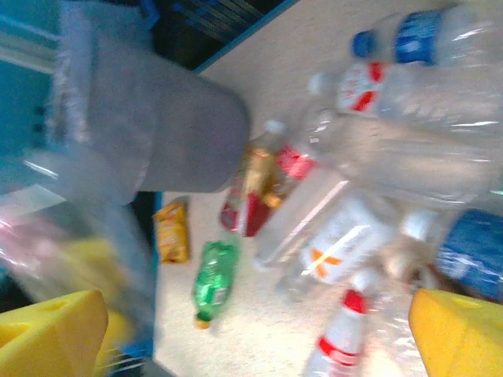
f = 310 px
Pointing the fingers straight at the white-capped bottle located at (338, 351) calls for a shift of 9 cm to the right and 24 cm down.
The horizontal offset in the image from the tool tip to the blue label located at (470, 254) is 17 cm to the right.
The blue label located at (470, 254) has a depth from the camera of 24 cm.
